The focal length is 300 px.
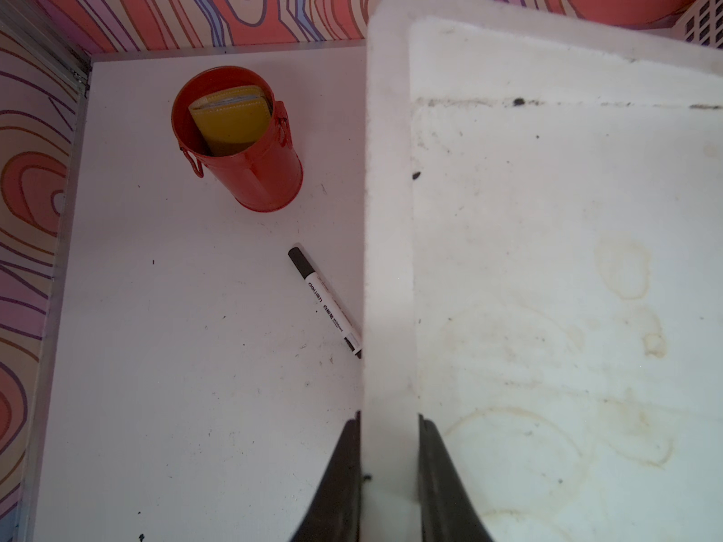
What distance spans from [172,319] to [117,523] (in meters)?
0.188

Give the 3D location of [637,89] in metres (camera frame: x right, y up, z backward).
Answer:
(0.122, 0.075, -0.124)

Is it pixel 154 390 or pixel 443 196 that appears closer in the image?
pixel 443 196

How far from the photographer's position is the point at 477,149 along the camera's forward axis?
4.98 inches

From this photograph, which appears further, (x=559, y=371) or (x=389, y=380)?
(x=559, y=371)

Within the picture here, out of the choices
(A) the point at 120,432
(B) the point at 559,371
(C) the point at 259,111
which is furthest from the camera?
(A) the point at 120,432

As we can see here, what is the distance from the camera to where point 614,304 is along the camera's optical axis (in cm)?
11.3

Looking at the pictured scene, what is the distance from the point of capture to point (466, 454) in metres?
0.102

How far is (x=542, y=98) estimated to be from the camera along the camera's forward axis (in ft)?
0.424

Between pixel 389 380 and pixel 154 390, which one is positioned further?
pixel 154 390

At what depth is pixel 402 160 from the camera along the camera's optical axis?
9.6cm

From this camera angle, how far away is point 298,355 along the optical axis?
344 mm

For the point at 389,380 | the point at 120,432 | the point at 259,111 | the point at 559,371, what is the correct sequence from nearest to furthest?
the point at 389,380 < the point at 559,371 < the point at 259,111 < the point at 120,432

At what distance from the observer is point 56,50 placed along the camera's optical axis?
432 mm

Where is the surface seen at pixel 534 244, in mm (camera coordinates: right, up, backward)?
(71, 10, -118)

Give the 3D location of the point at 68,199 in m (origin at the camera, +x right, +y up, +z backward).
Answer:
(-0.378, 0.087, -0.424)

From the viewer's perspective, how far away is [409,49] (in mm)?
103

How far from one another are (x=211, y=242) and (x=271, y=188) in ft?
0.335

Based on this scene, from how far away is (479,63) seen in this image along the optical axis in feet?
0.388

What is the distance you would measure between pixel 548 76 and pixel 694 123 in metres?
0.077

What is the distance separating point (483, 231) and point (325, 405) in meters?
0.274

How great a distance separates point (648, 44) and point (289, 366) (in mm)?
353

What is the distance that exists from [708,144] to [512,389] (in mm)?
143
